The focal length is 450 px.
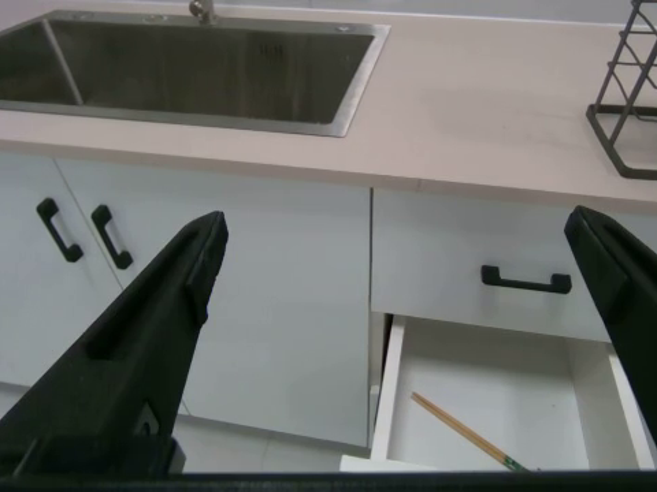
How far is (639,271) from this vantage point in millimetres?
96

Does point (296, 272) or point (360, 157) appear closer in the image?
point (360, 157)

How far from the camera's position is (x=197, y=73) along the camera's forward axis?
89.9cm

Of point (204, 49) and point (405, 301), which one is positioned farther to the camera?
point (204, 49)

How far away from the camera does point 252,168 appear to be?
0.473m

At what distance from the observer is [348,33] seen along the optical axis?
78.9 cm

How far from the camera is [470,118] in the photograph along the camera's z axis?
0.530 meters

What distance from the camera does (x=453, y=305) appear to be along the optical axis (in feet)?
1.844

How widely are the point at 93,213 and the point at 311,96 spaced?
45.6 cm

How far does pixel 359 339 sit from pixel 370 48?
46.8 centimetres

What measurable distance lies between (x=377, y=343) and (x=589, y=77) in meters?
0.505

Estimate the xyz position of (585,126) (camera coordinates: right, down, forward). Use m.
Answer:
(0.308, -0.144, 0.505)

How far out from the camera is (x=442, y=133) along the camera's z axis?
501 millimetres

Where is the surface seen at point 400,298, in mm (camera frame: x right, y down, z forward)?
(95, 70, 574)

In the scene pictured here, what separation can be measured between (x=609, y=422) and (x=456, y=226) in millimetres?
358

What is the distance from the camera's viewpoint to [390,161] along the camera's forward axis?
45.8cm

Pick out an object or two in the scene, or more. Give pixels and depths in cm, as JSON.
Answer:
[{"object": "chopsticks", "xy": [466, 431], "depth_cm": 65.2}, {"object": "drawer", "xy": [404, 410], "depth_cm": 67.9}]

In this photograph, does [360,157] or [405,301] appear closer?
[360,157]
